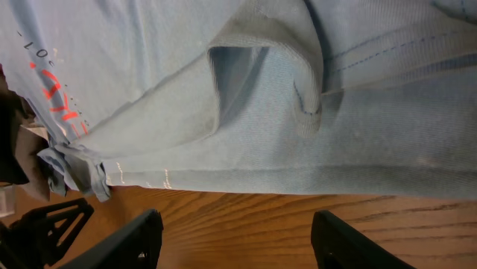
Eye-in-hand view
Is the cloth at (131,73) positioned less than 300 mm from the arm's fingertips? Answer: Yes.
